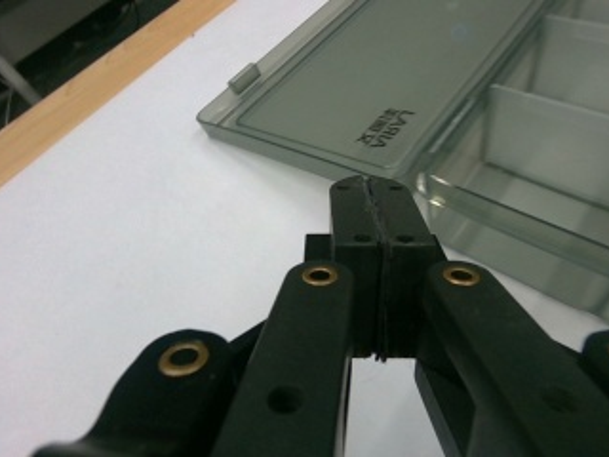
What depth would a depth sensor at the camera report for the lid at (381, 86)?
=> 222 millimetres
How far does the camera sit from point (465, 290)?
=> 72 millimetres
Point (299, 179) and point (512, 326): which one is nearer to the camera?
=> Point (512, 326)
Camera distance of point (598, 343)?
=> 58 millimetres
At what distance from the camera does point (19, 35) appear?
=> 1357 millimetres
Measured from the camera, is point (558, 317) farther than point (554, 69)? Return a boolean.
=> False
